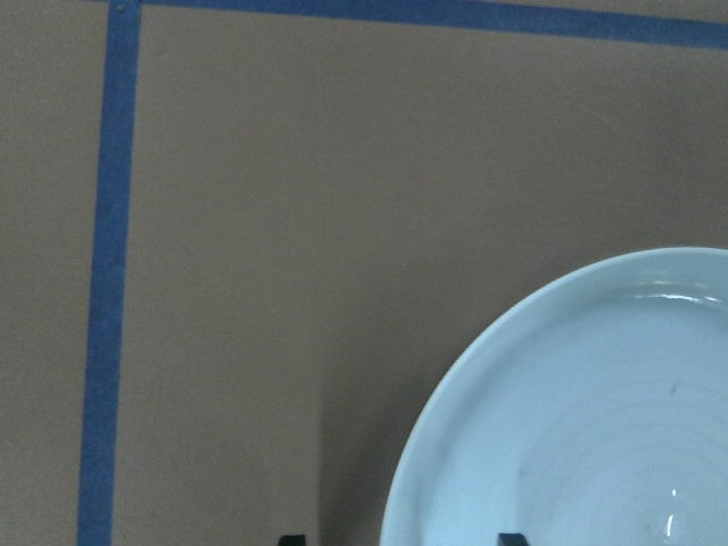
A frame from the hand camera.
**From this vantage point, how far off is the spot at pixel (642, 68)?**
around 7.3 in

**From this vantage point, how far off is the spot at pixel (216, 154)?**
around 6.8 in

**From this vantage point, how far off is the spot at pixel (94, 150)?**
around 6.6 in

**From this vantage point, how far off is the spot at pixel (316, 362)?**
around 6.7 in

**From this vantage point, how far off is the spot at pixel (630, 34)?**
around 7.3 in

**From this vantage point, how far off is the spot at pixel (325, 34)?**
around 7.0 in

